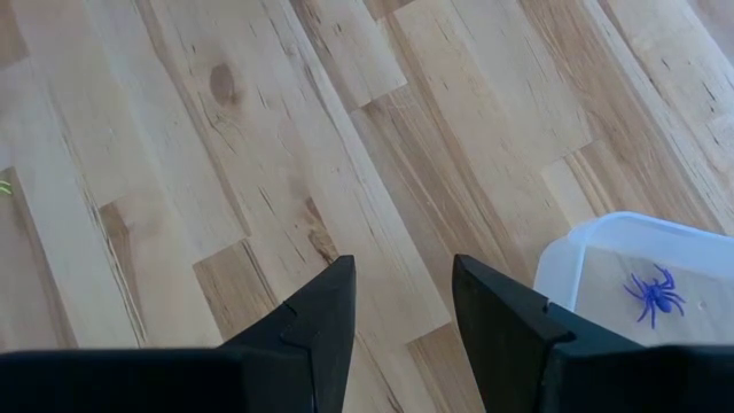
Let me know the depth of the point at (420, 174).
23.3 cm
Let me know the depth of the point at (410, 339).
22.1 cm
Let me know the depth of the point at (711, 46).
22.9 cm
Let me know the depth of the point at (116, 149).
25.0 cm
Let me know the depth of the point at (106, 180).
24.8 cm
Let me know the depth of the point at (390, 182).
23.4 cm
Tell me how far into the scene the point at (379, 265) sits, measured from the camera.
22.8 cm
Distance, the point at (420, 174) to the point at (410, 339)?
10.0 cm
